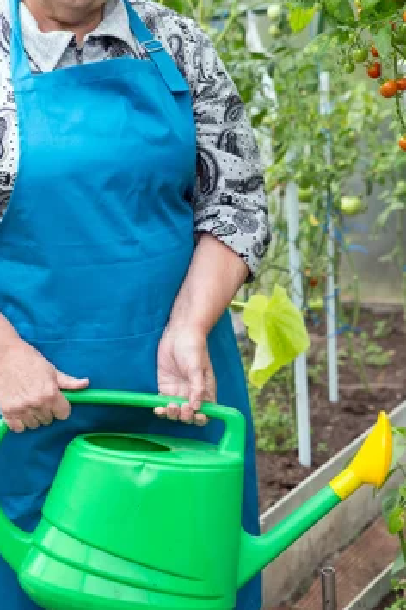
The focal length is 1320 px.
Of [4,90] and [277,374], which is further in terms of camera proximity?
[277,374]

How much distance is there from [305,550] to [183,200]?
1491mm

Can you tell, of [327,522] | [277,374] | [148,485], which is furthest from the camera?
[277,374]

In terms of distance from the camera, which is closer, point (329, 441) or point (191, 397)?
point (191, 397)

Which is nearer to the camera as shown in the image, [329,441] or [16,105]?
[16,105]

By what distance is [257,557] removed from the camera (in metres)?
1.55

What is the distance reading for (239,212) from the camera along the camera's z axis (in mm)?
1684

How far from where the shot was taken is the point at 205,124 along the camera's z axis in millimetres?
1675

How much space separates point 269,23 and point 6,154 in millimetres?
2911

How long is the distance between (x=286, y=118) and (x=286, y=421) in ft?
2.69

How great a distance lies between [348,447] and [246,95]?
92cm

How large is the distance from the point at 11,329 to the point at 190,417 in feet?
0.75

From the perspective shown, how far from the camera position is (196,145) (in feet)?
5.51

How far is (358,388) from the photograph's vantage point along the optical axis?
4.01m

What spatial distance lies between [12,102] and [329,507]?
1.92 ft

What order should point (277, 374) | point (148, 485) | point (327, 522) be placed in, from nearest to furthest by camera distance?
point (148, 485) → point (327, 522) → point (277, 374)

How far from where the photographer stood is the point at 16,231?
60.3 inches

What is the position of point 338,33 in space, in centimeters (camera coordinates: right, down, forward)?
(17, -35, 168)

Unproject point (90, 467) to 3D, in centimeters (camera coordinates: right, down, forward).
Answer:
(-12, 18, 146)

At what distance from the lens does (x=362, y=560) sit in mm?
3059

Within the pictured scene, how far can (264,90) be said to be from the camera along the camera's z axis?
11.9 ft

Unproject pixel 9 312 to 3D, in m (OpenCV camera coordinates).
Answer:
(-0.23, 0.01, 1.55)

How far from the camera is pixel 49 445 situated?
1586 millimetres
